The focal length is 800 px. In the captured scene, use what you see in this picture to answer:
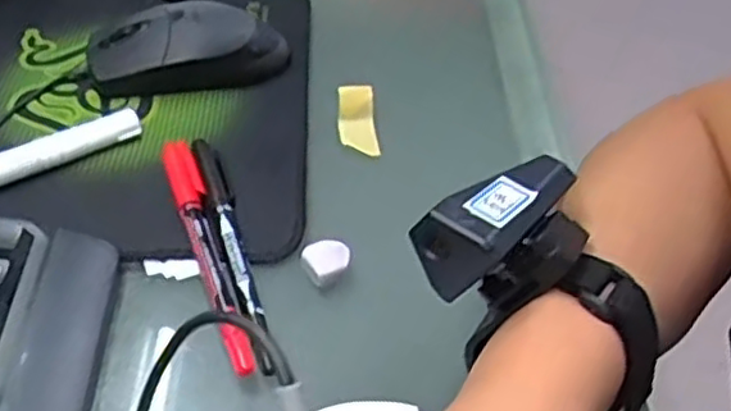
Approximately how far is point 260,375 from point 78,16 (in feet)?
0.945

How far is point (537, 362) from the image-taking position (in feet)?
0.863

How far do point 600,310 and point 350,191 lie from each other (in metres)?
0.181

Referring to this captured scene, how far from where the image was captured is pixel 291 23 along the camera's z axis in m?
0.519

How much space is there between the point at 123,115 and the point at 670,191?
0.882 feet

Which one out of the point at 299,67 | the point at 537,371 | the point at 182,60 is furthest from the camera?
the point at 299,67

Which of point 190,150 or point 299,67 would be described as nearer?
point 190,150

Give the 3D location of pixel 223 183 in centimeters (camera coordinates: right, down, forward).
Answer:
(-6.9, -1.1, 39.1)

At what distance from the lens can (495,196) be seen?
287 millimetres

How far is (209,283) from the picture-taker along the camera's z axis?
1.137 ft

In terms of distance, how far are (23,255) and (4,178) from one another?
0.071 m

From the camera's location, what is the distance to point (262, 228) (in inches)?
14.84

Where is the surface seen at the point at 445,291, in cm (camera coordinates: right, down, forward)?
(2.9, 3.1, 28.7)

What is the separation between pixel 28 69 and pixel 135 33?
0.069 metres

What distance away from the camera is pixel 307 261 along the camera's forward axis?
362mm

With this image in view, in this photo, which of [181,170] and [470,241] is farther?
[181,170]

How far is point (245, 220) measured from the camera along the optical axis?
1.240 feet

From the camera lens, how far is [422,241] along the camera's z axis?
281 mm

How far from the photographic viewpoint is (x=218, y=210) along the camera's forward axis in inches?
14.75

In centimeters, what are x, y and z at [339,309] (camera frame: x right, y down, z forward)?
(-1.2, 4.7, 36.5)

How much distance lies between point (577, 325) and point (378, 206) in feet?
0.572

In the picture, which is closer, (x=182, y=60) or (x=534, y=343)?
(x=534, y=343)

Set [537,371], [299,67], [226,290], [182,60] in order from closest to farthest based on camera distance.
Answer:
[537,371], [226,290], [182,60], [299,67]
